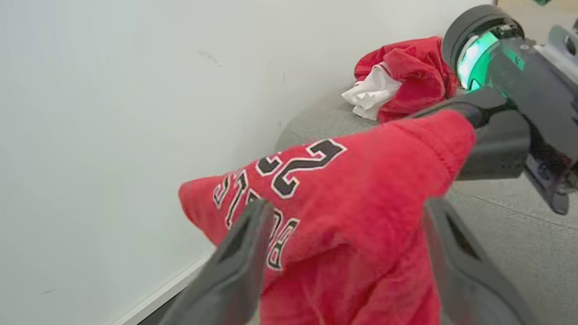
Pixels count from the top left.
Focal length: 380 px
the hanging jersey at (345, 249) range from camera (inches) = 5.1
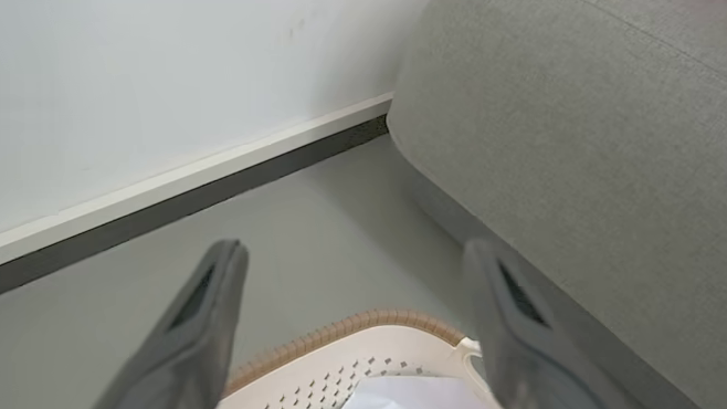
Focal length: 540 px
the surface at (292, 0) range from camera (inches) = 21.1
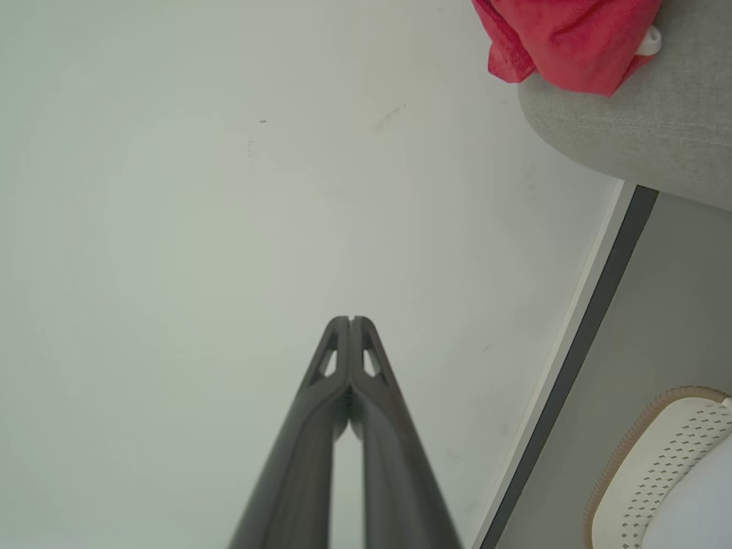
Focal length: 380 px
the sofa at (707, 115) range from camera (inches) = 7.2
